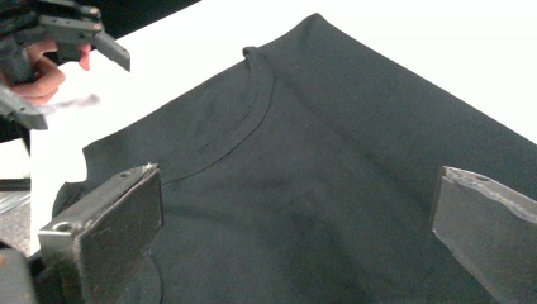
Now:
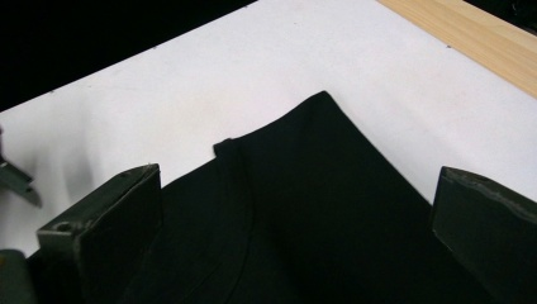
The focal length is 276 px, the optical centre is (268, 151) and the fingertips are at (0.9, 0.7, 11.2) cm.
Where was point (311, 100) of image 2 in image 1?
[306, 22]
